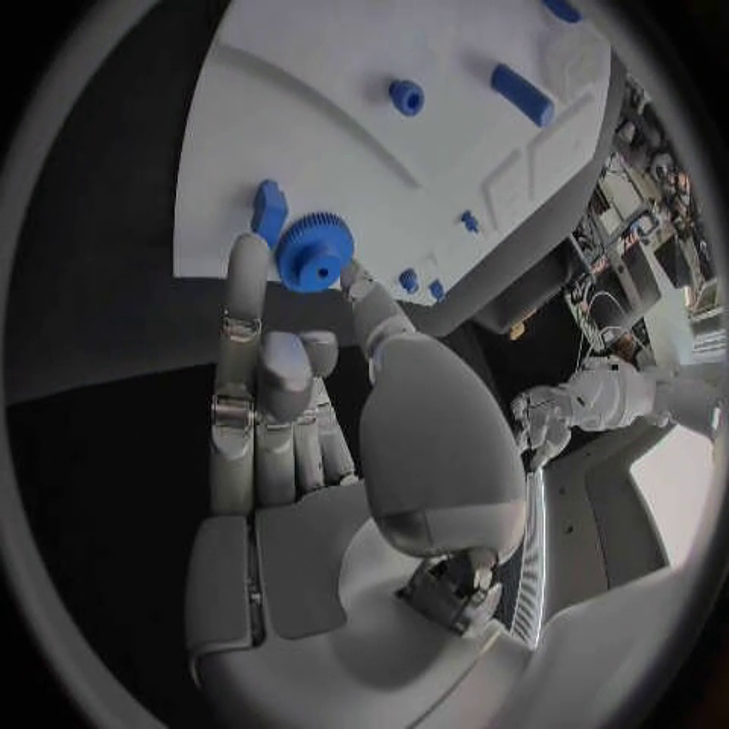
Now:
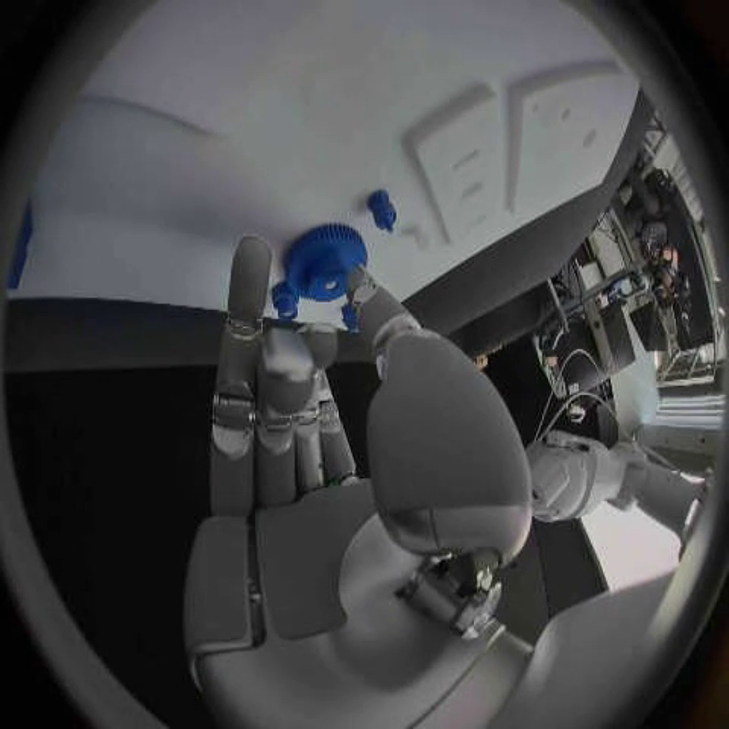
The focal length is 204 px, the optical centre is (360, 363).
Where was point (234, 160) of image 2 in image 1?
[412, 207]
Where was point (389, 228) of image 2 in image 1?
[472, 236]
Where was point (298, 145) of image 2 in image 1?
[438, 200]
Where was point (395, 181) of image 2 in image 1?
[472, 209]
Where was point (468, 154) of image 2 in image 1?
[506, 188]
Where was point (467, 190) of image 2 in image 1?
[505, 204]
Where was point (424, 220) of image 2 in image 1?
[482, 225]
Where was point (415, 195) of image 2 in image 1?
[479, 213]
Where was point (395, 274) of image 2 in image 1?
[462, 260]
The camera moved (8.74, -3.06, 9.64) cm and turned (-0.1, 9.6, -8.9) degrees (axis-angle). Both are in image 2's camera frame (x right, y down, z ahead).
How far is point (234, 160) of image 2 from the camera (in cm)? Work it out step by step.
Match in image 1: (412, 207)
Lens distortion: too large to triangulate
Depth by eye ≈ 6.0 cm
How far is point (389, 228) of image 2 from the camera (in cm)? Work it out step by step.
Match in image 1: (472, 236)
Lens distortion: too large to triangulate
Depth by eye ≈ 10.9 cm
